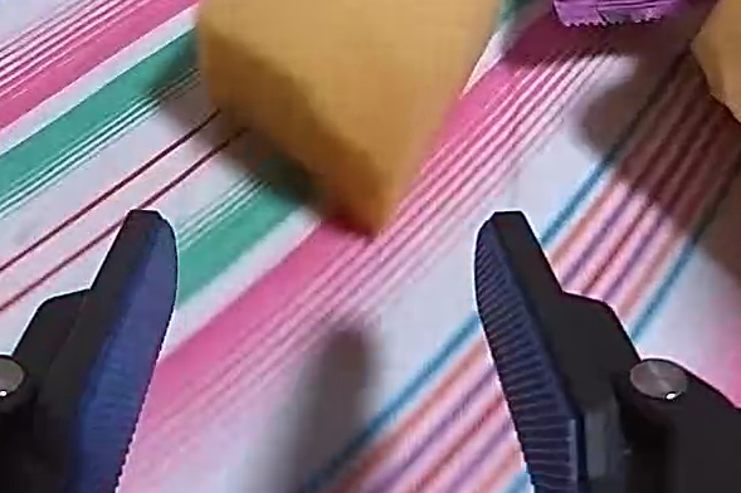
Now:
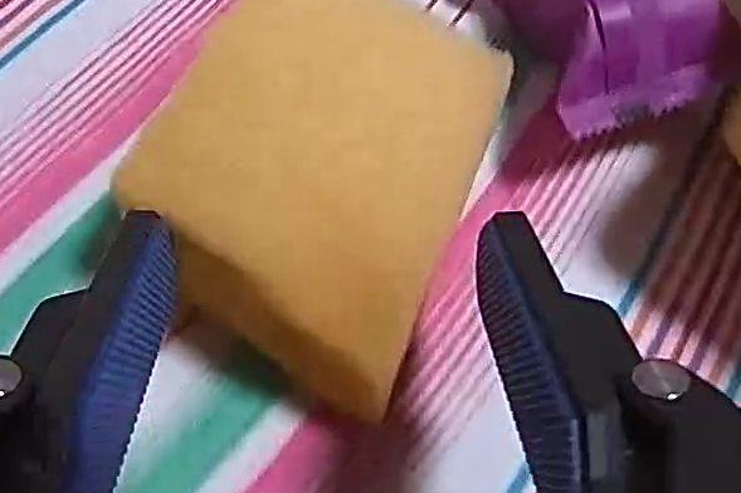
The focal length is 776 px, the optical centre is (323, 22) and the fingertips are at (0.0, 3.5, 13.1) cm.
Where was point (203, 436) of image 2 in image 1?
[230, 232]
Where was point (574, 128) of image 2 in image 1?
[565, 19]
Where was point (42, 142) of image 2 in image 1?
out of view
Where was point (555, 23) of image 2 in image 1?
out of view
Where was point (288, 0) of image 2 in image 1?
out of view
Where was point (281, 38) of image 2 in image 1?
out of view
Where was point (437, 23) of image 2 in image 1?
out of view
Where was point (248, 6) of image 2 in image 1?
out of view
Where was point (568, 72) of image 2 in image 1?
out of view
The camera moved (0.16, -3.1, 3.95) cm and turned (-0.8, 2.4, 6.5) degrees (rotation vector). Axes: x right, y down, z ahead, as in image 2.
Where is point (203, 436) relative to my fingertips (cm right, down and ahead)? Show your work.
In image 1: (230, 232)
Lens distortion: too large to triangulate
Depth by eye ≈ 12.4 cm
Right of the camera ≈ -2.2 cm
Down from the camera ≈ 7.4 cm
From the fingertips = (right, down, depth) - fingertips = (-2.2, 7.4, 12.4) - (0.0, 3.5, 13.1) = (-2.2, 3.9, -0.7) cm
Between the fingers? no
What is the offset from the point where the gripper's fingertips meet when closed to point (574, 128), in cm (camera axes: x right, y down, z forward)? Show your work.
In image 1: (565, 19)
Lens distortion: small
Without the rotation = (565, 19) rotated by (0.8, -2.4, -6.5) degrees = (527, -17)
Disparity in y = -17 - 128 = -145 px
Pixels from centre = -17 - 22 = -39 px
Depth = (focal length · move down - pixels from centre · move ahead) / disparity = (776 · (-3.1) - (-39) · 3.95) / (-145) = (-2405.6 - (-154.05)) / (-145) = -2251.55 / (-145) = 15.5 cm
Right of the camera ≈ 5.3 cm
Down from the camera ≈ 2.2 cm
From the fingertips = (right, down, depth) - fingertips = (5.3, 2.2, 15.5) - (0.0, 3.5, 13.1) = (5.3, -1.3, 2.4) cm
Between the fingers? no
